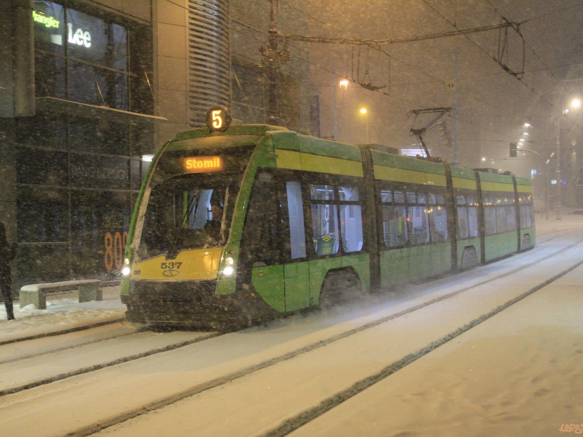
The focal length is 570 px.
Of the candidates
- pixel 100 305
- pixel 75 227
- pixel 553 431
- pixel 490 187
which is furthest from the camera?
pixel 490 187

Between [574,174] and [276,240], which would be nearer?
[276,240]

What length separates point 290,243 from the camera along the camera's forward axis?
8.73m

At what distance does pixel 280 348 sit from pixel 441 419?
3.14 metres

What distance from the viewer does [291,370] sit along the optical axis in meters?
6.26

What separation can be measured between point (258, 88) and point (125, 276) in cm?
1587

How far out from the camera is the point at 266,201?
845 cm

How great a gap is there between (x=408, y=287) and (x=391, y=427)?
31.7ft

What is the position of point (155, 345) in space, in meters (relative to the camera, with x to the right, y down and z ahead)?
(-1.84, 1.72, 7.70)

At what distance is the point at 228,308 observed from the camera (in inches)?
312

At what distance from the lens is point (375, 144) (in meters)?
12.4

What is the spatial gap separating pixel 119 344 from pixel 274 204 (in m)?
2.95

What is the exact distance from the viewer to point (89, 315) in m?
10.3

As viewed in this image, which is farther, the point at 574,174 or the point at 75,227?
the point at 574,174

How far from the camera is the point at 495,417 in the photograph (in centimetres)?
458

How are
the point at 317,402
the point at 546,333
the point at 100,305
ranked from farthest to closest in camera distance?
the point at 100,305 → the point at 546,333 → the point at 317,402

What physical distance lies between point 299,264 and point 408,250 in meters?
4.55

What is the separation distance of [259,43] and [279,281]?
51.7 ft

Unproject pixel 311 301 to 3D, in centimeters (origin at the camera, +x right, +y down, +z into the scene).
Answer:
(33, 135, 921)

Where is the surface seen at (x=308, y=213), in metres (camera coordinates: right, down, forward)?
(0.28, -0.09, 9.30)

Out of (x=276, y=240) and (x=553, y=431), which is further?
(x=276, y=240)

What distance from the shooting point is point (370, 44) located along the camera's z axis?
16.9 meters

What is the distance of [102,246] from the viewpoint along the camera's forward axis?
15997 millimetres
